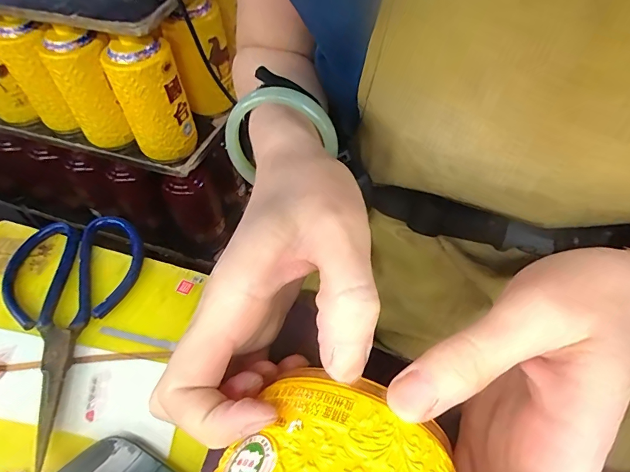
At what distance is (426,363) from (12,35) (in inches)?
28.14

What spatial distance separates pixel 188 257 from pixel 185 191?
0.14 metres

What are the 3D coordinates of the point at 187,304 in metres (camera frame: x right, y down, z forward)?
(-0.088, 0.048, 0.282)

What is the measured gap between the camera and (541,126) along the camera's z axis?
186 millimetres

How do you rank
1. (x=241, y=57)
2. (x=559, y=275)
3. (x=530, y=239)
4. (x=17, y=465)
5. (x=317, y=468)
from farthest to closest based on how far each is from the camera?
(x=241, y=57), (x=530, y=239), (x=17, y=465), (x=559, y=275), (x=317, y=468)

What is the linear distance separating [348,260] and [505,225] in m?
0.22

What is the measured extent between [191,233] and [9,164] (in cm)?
37.2

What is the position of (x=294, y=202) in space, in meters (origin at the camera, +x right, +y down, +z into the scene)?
(-0.008, -0.013, 0.168)

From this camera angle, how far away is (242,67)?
1.162 feet

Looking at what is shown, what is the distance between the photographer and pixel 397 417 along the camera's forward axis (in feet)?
0.45

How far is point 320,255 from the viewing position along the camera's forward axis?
0.507 feet

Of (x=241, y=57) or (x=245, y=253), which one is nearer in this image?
(x=245, y=253)

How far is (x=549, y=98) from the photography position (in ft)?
0.58

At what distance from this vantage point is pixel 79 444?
226mm

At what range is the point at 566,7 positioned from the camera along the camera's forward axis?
0.497ft

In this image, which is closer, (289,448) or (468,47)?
(289,448)

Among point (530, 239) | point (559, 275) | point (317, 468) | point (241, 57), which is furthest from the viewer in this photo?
point (241, 57)

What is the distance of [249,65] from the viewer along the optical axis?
351 mm

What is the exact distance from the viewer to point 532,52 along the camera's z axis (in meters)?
0.17

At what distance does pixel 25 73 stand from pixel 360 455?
28.41 inches

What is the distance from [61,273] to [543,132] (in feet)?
1.00

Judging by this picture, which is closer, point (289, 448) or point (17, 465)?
point (289, 448)

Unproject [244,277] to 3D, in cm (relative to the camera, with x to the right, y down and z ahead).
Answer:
(-2.7, 1.6, 15.5)
